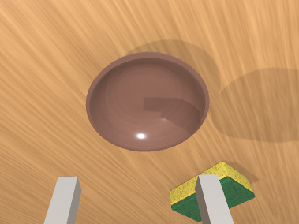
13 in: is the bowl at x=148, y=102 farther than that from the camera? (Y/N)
N
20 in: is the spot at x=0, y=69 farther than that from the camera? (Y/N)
N
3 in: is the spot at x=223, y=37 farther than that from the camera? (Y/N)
Y
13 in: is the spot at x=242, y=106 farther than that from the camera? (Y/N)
N
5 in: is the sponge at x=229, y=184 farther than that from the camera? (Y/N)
Y
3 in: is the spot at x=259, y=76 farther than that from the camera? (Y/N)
Y
